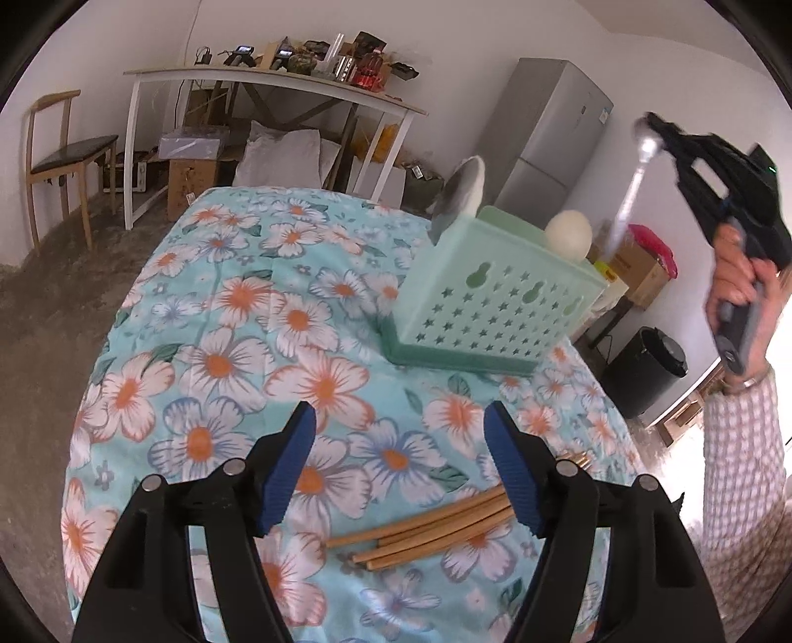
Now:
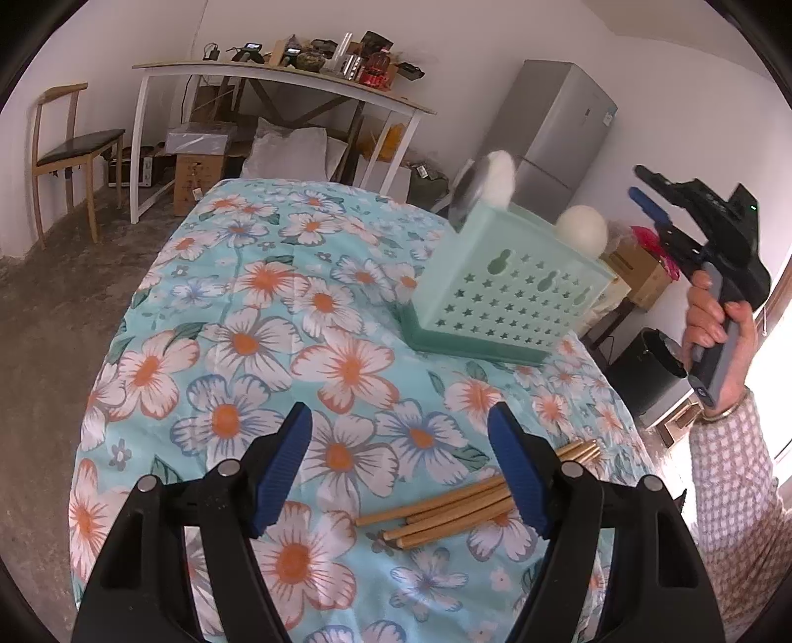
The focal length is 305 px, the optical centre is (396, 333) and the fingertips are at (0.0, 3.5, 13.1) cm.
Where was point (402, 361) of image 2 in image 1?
[377, 379]
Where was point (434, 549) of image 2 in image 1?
[406, 570]
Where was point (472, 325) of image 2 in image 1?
[454, 338]
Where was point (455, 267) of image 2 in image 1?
[431, 282]
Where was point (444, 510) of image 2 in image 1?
[418, 532]
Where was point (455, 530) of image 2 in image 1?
[429, 552]
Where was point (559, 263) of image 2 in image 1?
[545, 274]
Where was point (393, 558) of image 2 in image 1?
[362, 580]
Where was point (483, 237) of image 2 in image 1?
[460, 252]
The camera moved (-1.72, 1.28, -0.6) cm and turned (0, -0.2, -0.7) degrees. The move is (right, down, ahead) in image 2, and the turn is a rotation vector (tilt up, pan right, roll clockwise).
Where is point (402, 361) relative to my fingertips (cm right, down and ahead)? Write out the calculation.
Same point in image 1: (377, 379)
Lens distortion: small
Corrected for the turn = (377, 379) rotated by (0, 0.2, 0.7) degrees = (378, 379)
Parallax in x = 378 - 402 = -24 px
Pixels from centre = 378 - 396 = -18 px
Depth = (focal length * move right - pixels from centre * move ahead) / parallax = (305 * (-1.72) - (-18) * (-0.6)) / (-24) = (-524.6 - 10.8) / (-24) = -535.4 / (-24) = 22.3 cm
Right of the camera = (x - centre x) * depth / focal length = (402 - 396) * 22.3 / 305 = 0.4 cm
Down from the camera = (y - centre y) * depth / focal length = (361 - 333) * 22.3 / 305 = 2.0 cm
Offset = (right, down, depth) - fingertips = (0.4, 2.0, 22.3) - (0.0, 3.5, 13.1) = (0.4, -1.5, 9.2) cm
Between the fingers? no
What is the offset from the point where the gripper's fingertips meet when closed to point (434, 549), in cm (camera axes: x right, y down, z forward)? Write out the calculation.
Same point in image 1: (406, 570)
Lens distortion: too large to triangulate
Depth ~ 14.2 cm
Right of the camera ~ 2.2 cm
Down from the camera ~ 12.4 cm
Offset = (right, down, depth) - fingertips = (2.2, 12.4, 14.2) - (0.0, 3.5, 13.1) = (2.2, 8.9, 1.1) cm
Between the fingers? no
